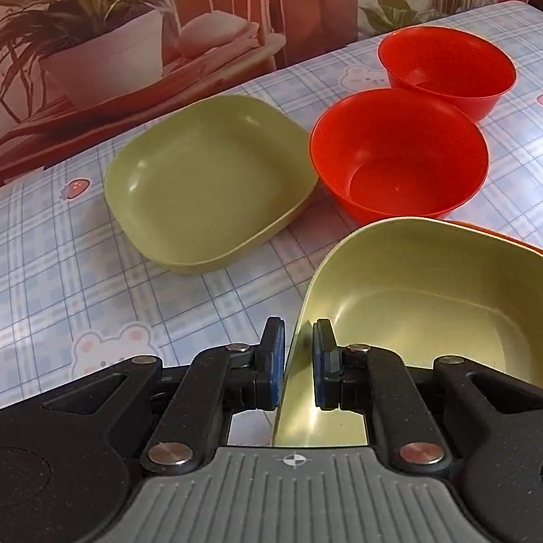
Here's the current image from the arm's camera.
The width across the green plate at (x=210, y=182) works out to 5.6 in.
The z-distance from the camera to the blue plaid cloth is 10.8 in.
